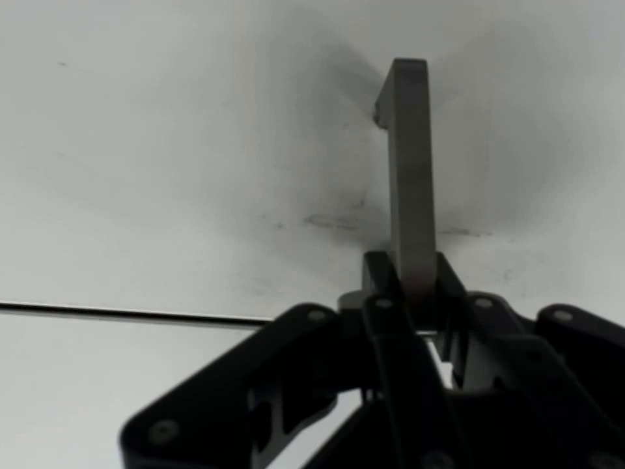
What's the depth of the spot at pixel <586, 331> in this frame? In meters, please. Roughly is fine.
I'd estimate 0.11m.
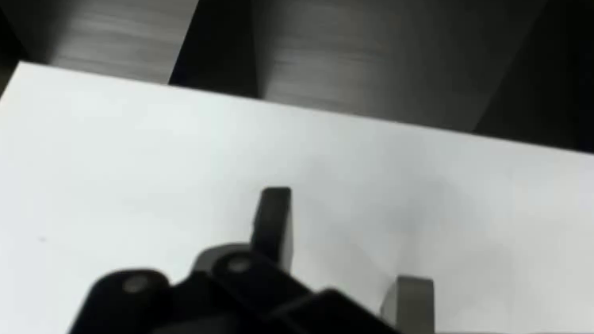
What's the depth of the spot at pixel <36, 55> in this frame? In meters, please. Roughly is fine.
I'd estimate 0.94m.
